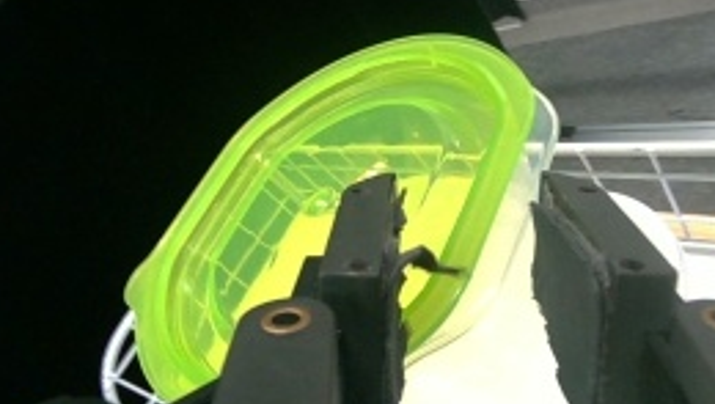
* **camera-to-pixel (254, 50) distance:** 125 centimeters.
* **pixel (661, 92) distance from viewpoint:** 139 centimeters.
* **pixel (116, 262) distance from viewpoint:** 113 centimeters.
